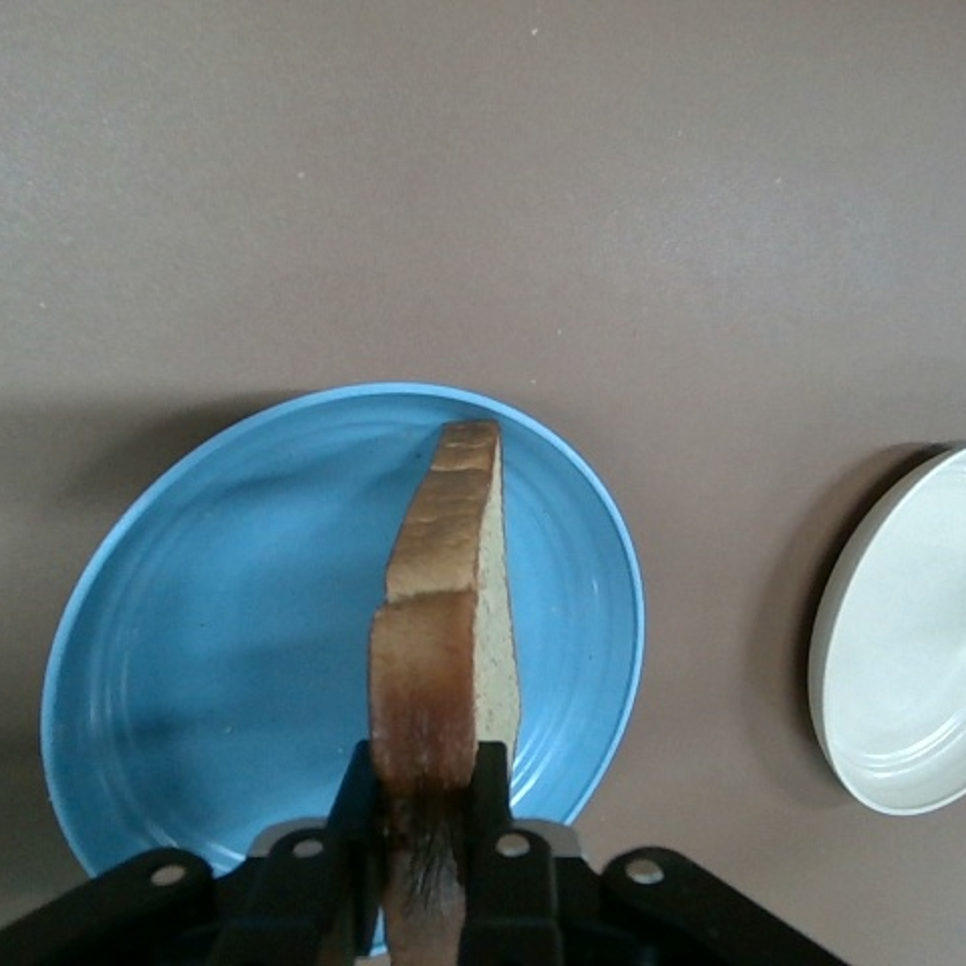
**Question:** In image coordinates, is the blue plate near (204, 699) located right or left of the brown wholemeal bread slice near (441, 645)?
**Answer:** Left

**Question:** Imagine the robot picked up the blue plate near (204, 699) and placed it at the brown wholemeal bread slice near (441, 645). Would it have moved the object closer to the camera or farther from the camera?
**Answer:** Closer

